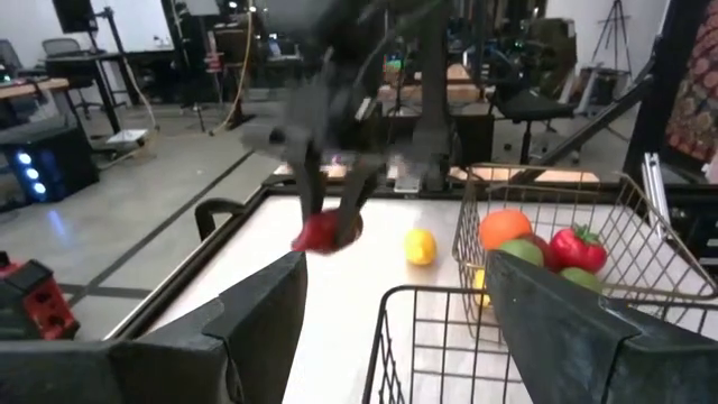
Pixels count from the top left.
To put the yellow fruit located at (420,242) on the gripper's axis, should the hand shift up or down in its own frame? down
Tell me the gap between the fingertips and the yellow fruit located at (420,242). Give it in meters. about 0.440 m
